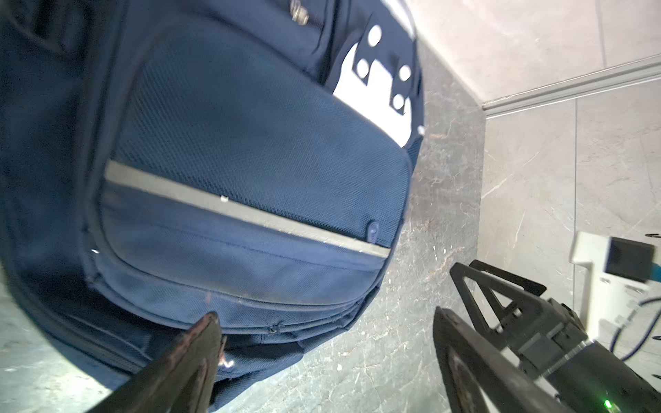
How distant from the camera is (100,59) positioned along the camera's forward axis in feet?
0.413

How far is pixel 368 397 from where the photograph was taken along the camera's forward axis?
1.170 feet

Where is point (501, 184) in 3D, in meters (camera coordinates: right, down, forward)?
(0.484, -0.036, 0.654)

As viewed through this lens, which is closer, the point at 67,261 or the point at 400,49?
the point at 67,261

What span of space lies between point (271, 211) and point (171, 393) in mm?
116

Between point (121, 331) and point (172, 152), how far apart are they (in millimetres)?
108

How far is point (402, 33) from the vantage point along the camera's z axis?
0.906 ft

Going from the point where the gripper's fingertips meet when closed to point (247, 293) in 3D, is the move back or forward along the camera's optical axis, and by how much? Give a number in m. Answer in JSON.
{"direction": "forward", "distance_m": 0.068}

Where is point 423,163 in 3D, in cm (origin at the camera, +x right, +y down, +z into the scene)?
(18.9, -6.5, 46.5)

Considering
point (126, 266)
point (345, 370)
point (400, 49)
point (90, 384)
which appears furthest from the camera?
point (345, 370)

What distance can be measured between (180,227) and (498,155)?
2.596 feet

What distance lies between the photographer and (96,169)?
0.123 metres

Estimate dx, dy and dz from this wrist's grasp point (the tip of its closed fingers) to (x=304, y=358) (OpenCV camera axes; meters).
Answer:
(-0.031, 0.136, 0.195)

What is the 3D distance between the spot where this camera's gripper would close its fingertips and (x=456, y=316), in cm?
4.9

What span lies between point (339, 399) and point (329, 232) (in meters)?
0.264

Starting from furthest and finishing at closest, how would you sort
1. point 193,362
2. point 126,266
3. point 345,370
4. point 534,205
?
point 534,205 > point 345,370 > point 126,266 > point 193,362

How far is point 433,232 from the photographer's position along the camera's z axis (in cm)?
48.5

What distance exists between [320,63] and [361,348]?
14.19 inches

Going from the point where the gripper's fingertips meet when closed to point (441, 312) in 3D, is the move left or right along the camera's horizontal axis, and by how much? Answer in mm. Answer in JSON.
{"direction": "right", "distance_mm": 43}

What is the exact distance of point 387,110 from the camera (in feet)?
0.811

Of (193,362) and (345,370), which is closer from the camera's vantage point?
(193,362)

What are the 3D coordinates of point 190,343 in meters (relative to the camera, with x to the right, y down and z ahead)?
(-0.042, 0.041, 0.069)

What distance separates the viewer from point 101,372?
13.5cm

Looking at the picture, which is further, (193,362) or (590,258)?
(590,258)

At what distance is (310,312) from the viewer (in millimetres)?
196

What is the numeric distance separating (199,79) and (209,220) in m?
0.083

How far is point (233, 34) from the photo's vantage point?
0.152 m
